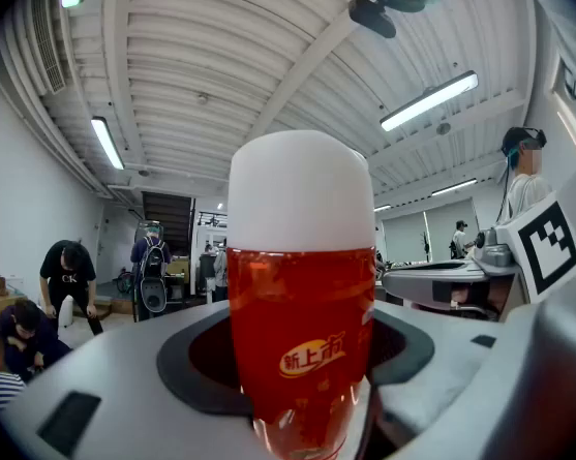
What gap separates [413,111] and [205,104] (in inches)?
95.18

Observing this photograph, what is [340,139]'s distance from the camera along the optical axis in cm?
213.5

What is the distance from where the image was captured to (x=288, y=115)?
1.735 m

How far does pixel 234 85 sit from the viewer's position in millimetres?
1272

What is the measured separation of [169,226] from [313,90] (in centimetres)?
506.8

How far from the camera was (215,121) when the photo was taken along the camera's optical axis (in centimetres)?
176.5

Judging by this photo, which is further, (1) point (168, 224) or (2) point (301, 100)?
(1) point (168, 224)

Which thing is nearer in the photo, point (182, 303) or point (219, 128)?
point (219, 128)

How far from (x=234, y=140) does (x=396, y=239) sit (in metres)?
5.587

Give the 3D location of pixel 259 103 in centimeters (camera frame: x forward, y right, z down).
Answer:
(155.9, -37.6, -152.9)

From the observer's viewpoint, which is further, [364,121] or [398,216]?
[398,216]

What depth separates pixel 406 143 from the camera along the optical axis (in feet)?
6.284

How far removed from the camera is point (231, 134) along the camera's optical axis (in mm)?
2060

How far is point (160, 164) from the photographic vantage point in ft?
8.320

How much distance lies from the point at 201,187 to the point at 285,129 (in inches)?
103.66

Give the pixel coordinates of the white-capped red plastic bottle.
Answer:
[300,310]

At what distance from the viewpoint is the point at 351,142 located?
2.191 metres

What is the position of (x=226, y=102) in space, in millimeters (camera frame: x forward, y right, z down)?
(1495, -764, -1525)
